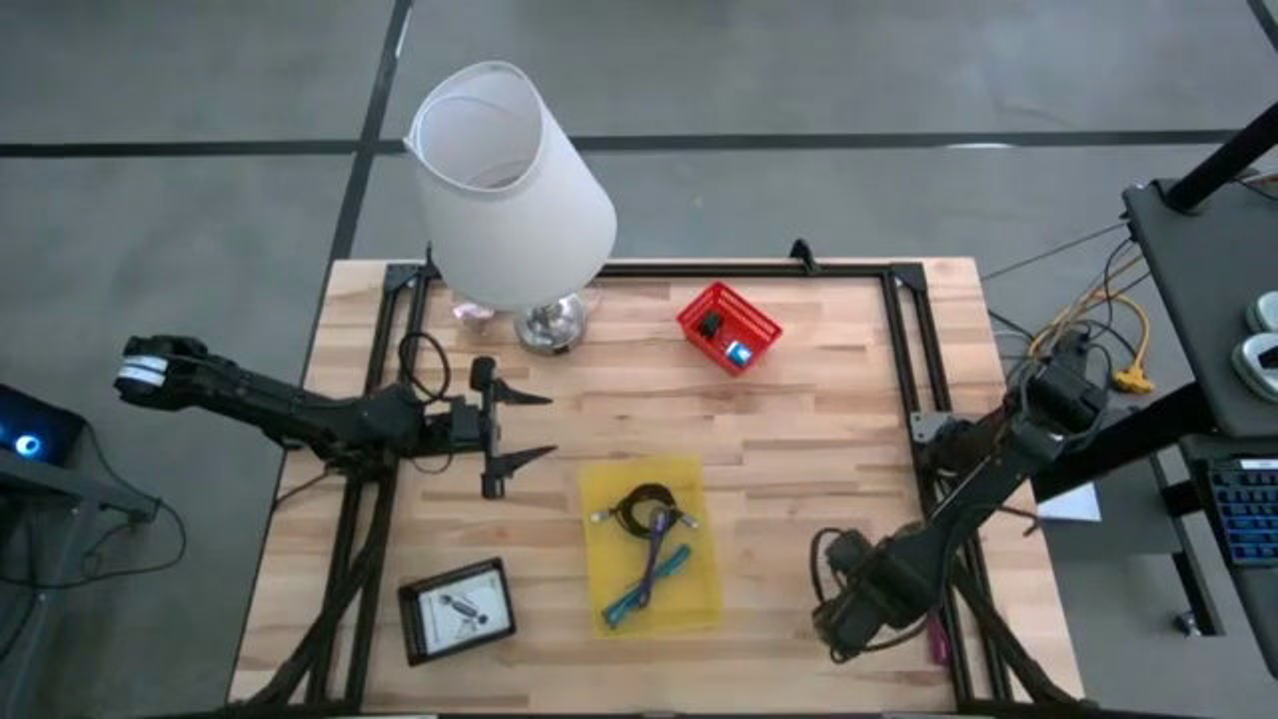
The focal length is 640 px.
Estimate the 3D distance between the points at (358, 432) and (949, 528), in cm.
70.4
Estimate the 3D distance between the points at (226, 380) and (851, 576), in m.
0.757
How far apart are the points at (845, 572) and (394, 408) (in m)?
0.606
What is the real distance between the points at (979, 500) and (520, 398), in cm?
54.7
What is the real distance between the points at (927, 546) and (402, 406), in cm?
60.4
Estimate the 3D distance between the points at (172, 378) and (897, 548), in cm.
85.6
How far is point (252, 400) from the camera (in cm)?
75.7
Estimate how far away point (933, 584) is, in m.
0.660
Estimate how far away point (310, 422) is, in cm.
79.1
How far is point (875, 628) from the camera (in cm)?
71.9
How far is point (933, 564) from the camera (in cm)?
66.1
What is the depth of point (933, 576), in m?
0.660
